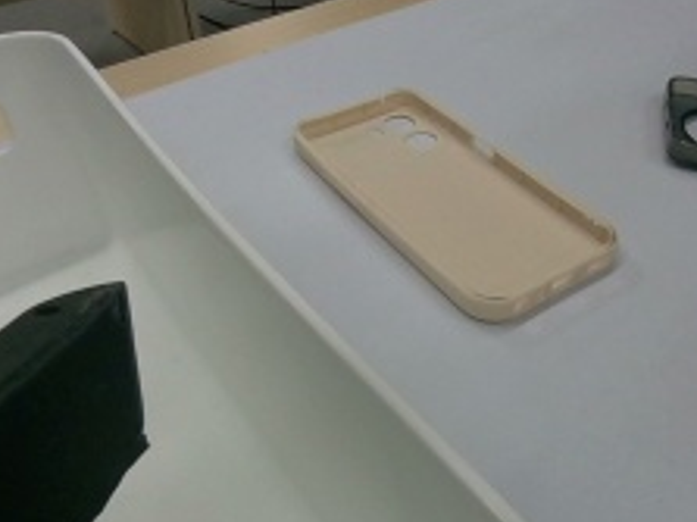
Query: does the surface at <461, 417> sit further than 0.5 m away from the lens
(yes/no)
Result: No
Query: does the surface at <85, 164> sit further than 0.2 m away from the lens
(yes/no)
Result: Yes
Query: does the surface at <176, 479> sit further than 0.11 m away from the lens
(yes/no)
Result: Yes
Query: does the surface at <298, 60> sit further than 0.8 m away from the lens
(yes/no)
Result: No
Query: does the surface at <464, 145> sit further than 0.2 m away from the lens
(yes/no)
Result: Yes
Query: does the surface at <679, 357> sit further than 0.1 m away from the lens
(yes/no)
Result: Yes
